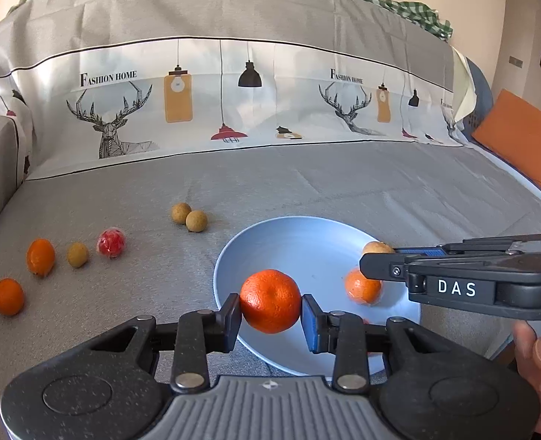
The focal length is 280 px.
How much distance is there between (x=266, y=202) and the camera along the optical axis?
0.394 meters

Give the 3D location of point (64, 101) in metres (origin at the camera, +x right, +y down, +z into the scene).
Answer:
(-0.433, -0.255, 0.420)

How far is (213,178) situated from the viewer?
1.412 feet

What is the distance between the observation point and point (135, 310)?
0.221 m

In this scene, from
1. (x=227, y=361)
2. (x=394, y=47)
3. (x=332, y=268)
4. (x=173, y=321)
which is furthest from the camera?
(x=394, y=47)

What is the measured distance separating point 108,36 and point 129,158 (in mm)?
292

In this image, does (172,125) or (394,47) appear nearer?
(172,125)

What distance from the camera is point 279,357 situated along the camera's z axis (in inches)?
7.74

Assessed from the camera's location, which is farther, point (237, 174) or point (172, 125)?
point (172, 125)

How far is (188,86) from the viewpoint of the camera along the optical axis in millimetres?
540

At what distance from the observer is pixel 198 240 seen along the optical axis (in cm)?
31.3

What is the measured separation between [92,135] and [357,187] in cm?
53.9

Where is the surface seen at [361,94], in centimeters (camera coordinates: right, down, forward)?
(27.0, -37.8, 73.4)

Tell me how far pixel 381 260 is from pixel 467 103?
1.307m

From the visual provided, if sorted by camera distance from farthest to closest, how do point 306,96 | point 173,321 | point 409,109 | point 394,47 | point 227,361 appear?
point 409,109
point 394,47
point 306,96
point 173,321
point 227,361

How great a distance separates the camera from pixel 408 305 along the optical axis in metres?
0.238

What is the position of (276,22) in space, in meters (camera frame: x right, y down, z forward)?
(0.012, -0.491, 0.559)

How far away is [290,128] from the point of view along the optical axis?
2.115 ft

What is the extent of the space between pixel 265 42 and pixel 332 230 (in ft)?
1.689

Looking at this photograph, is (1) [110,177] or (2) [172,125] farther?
(2) [172,125]

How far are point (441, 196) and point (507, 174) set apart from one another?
25.96 inches

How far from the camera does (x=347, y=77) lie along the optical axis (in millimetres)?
698

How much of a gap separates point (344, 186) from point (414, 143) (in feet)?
1.553
